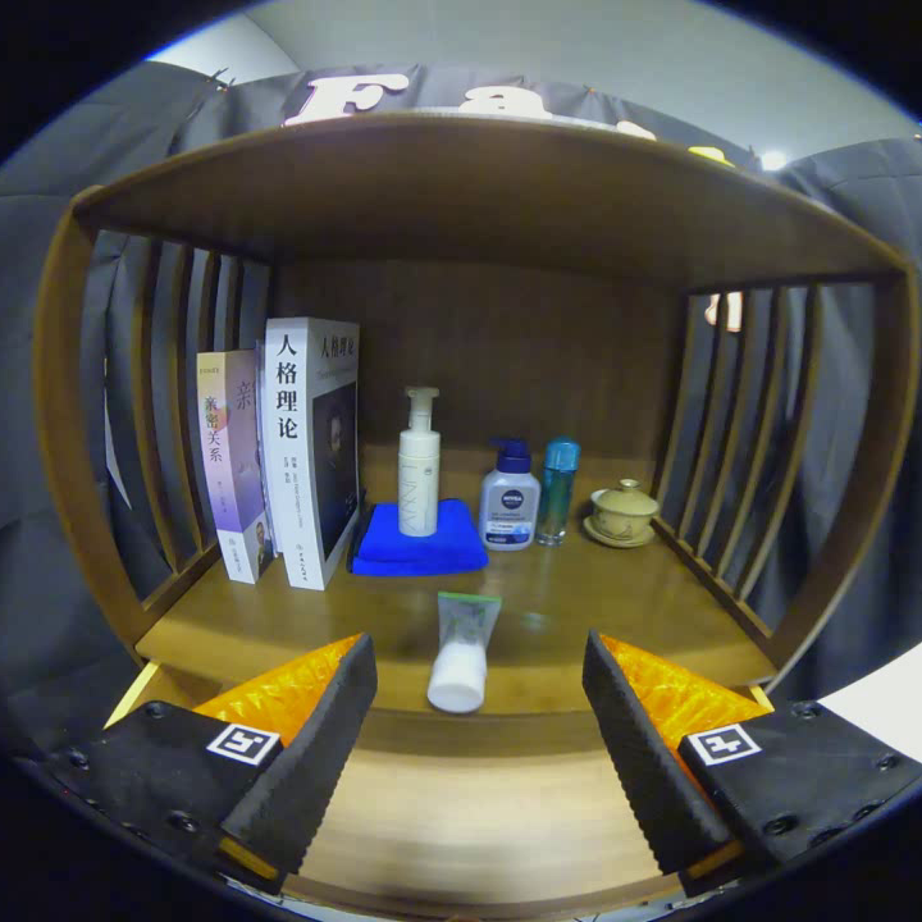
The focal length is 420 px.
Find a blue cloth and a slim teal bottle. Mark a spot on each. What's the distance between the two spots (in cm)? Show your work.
Blue cloth: pixel (391, 555), depth ≈ 39.4 cm
Slim teal bottle: pixel (561, 450), depth ≈ 43.3 cm
Difference across the image ≈ 20.8 cm
Depth difference = 43.3 - 39.4 = 3.9 cm
Distance = sqrt(difference across the image^2 + depth difference^2) = sqrt(20.8^2 + 3.9^2) = 21.2 cm
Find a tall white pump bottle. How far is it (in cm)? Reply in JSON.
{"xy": [419, 439], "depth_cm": 41.8}
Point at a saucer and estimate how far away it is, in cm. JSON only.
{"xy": [635, 542], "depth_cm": 46.7}
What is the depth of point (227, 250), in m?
0.30
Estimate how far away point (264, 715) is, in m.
0.08
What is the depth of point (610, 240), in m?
0.30
